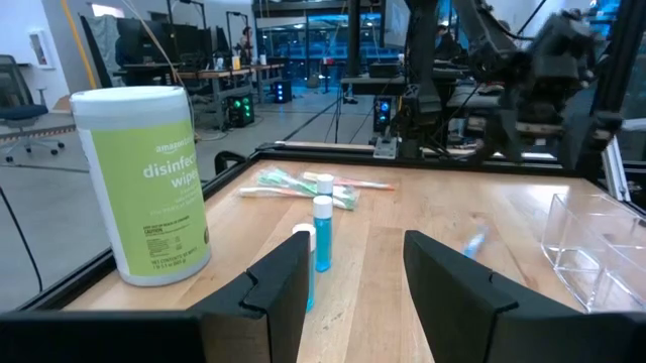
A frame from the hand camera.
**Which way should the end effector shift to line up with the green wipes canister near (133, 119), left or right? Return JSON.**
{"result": "left"}

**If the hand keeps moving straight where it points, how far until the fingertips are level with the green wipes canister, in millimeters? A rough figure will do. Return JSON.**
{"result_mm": 216}

